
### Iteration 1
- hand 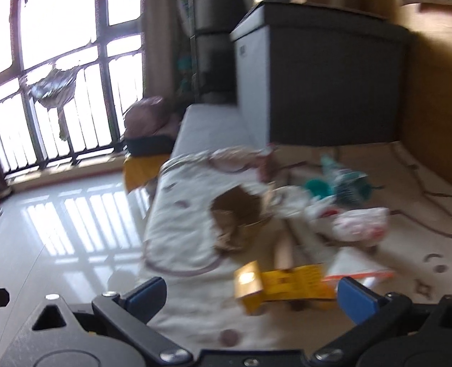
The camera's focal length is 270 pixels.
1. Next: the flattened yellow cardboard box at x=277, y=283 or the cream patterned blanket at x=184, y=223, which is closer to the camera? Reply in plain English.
It looks like the flattened yellow cardboard box is nearer.
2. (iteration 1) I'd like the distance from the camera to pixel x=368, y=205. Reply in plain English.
Roughly 40.9 cm.

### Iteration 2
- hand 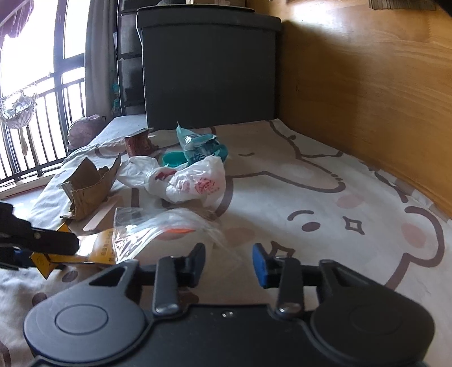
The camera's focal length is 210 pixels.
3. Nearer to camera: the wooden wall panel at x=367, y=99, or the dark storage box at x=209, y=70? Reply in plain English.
The wooden wall panel, it seems.
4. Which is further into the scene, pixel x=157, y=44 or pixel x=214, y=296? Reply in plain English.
It's pixel x=157, y=44.
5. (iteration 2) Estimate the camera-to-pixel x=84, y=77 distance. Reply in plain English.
122.1 cm or so.
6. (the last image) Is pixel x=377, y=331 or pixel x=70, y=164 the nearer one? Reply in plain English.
Pixel x=377, y=331 is in front.

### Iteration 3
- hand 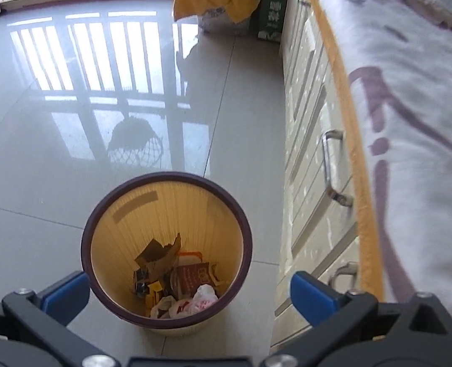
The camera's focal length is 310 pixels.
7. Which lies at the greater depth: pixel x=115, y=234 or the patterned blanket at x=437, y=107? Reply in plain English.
It would be pixel x=115, y=234.
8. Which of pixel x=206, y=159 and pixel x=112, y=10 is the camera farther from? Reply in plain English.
It would be pixel x=112, y=10.
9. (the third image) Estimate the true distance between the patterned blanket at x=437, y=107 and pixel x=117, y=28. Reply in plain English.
approx 152.2 cm
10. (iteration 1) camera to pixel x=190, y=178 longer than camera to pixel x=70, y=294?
nope
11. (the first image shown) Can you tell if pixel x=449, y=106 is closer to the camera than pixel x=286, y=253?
nope
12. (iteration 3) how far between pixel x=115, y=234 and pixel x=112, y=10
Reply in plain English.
Around 154.7 cm.
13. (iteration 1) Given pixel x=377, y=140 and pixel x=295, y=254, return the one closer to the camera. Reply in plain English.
Pixel x=295, y=254 is nearer the lens.
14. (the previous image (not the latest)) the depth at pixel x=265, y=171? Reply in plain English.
Its depth is about 34.1 cm.
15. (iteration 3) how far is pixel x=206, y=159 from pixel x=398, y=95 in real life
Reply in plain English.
They're about 69.7 cm apart.
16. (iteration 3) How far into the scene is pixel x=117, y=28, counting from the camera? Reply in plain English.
Its depth is about 134.6 cm.
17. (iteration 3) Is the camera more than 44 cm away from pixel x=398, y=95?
nope
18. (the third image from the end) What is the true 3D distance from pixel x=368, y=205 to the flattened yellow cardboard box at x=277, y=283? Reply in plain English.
Just about 26.2 cm.
